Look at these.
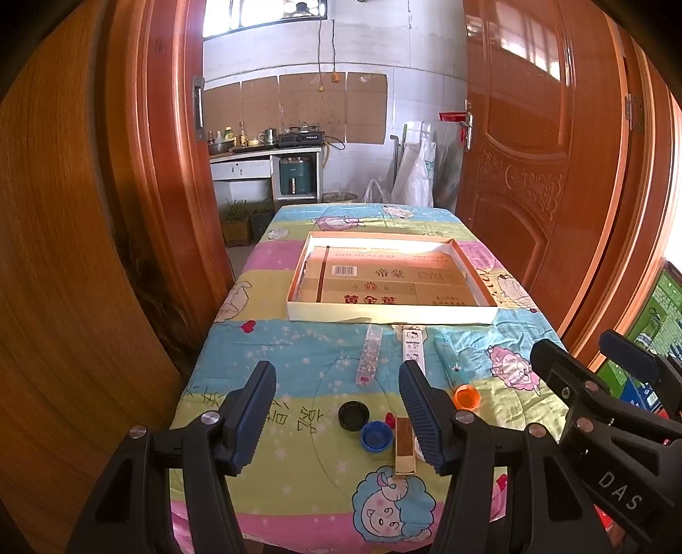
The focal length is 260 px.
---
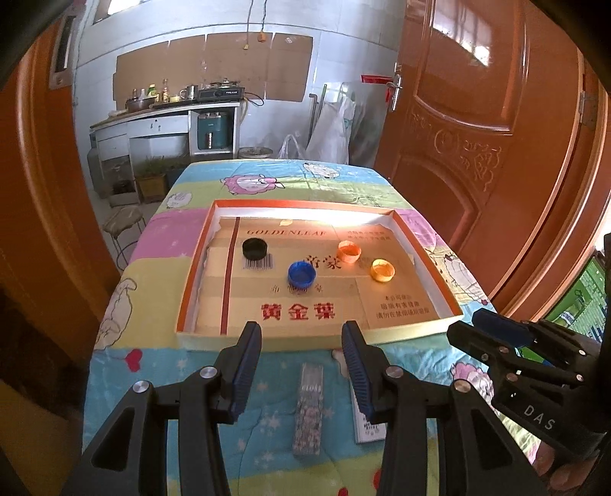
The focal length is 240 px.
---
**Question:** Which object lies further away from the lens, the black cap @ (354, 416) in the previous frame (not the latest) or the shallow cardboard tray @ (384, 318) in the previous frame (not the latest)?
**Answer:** shallow cardboard tray

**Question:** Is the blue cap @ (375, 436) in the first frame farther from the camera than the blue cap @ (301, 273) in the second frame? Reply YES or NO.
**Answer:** NO

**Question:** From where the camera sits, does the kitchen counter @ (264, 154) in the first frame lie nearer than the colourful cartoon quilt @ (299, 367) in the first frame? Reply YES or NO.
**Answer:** NO

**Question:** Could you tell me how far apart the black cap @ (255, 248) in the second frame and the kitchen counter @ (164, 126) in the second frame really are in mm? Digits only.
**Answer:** 1571

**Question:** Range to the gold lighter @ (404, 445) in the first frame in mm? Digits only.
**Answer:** 201

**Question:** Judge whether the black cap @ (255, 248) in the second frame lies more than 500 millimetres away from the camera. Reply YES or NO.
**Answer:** NO

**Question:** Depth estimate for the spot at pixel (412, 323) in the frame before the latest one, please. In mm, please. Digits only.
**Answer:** 348

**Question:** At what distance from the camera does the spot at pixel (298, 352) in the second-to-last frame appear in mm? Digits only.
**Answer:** 311

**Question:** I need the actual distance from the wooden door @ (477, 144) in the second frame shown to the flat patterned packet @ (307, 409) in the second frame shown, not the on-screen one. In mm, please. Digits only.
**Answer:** 754

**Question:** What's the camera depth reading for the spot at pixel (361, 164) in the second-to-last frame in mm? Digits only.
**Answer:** 2025

